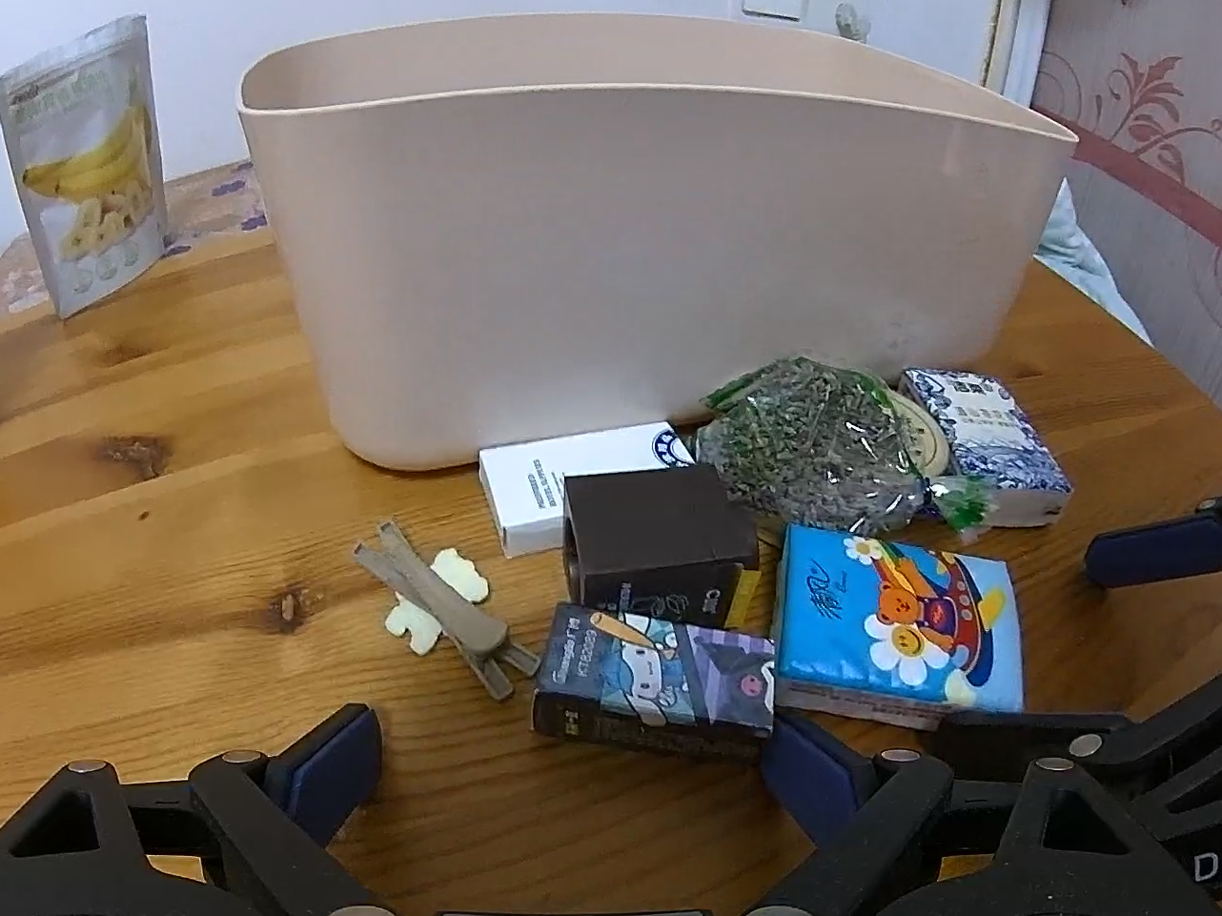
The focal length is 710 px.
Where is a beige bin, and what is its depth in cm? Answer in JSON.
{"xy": [538, 226], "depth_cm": 15.6}
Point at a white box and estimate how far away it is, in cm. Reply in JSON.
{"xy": [522, 476], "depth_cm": 20.1}
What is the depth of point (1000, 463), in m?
0.201
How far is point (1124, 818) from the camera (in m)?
0.067
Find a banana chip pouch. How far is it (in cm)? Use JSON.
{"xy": [77, 110], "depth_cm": 25.4}
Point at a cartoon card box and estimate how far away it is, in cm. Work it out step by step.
Pixel: (622, 678)
Edges: (541, 667), (772, 702)
Size in pixels = sqrt((772 - 541)^2 + (702 - 667)^2) = 234 px
True size: about 4.9 cm
Depth = focal length * true size / size in pixels = 710 * 4.9 / 234 = 14.9 cm
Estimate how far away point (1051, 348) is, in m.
0.304
